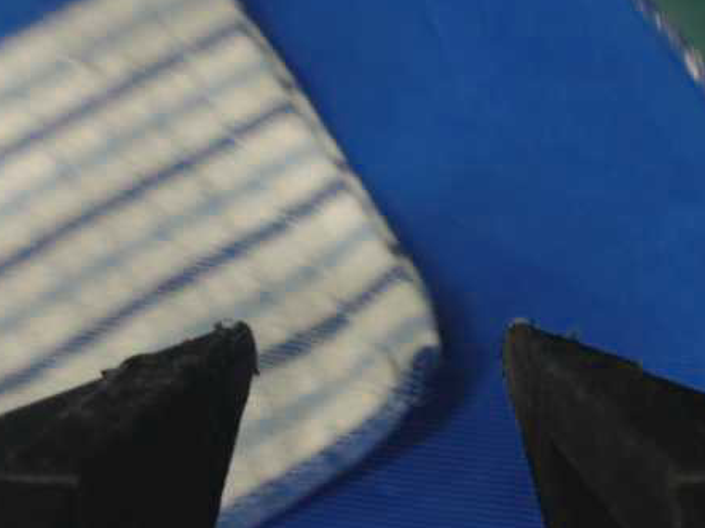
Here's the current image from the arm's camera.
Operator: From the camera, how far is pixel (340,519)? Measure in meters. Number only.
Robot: 0.224
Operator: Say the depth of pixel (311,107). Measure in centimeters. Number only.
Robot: 26.3
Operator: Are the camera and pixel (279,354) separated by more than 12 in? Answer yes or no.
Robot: No
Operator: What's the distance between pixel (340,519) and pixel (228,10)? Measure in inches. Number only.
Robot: 5.3
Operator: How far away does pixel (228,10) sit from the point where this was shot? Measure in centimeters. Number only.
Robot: 27.4
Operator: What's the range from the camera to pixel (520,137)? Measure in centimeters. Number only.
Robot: 25.8
